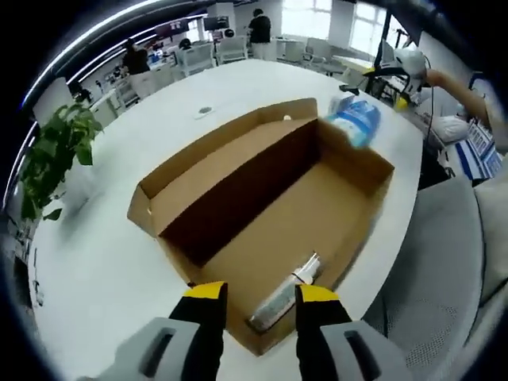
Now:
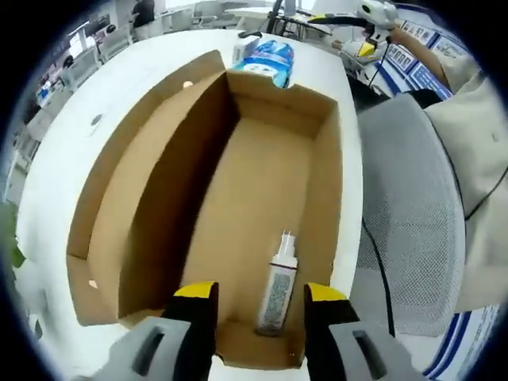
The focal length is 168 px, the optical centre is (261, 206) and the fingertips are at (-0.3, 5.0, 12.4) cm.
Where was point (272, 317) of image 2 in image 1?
[267, 313]
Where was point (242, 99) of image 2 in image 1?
[324, 145]
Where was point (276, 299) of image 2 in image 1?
[279, 301]
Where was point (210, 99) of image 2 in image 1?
[299, 137]
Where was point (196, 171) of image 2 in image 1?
[267, 187]
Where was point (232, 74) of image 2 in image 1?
[322, 122]
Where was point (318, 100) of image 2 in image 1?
[381, 164]
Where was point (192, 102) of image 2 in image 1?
[284, 134]
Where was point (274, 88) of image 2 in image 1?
[350, 145]
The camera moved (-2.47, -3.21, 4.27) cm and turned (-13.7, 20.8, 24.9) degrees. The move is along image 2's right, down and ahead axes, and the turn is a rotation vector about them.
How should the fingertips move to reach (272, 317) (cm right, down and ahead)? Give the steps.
Match in image 1: (267, 313)
Lens distortion: too large to triangulate
Depth by eye ≈ 14.6 cm
Right of the camera ≈ 1.1 cm
Down from the camera ≈ 11.4 cm
From the fingertips = (right, down, depth) - fingertips = (1.1, 11.4, 14.6) - (-0.3, 5.0, 12.4) = (1.4, 6.4, 2.2) cm
Between the fingers? no
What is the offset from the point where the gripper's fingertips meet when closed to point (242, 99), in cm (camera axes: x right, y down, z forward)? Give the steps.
Match in image 1: (324, 145)
Lens distortion: too large to triangulate
Depth by eye ≈ 20.1 cm
Right of the camera ≈ -2.7 cm
Down from the camera ≈ -15.2 cm
From the fingertips = (right, down, depth) - fingertips = (-2.7, -15.2, 20.1) - (-0.3, 5.0, 12.4) = (-2.4, -20.2, 7.7) cm
Between the fingers? no
